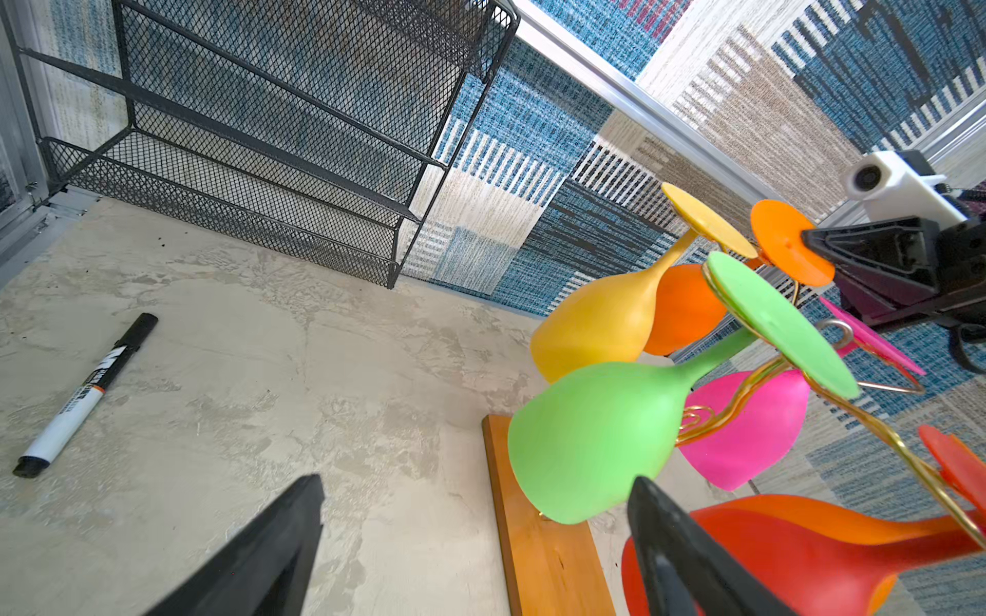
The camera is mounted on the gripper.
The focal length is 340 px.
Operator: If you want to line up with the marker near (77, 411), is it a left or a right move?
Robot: That's left.
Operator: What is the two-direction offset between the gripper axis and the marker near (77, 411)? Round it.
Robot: The gripper should go 12in left and 4in down.
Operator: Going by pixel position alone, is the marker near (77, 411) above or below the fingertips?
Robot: The marker near (77, 411) appears above the fingertips in the photo.
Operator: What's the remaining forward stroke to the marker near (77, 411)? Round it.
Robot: I'd say 6in.
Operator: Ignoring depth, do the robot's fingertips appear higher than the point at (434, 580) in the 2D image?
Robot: Yes.
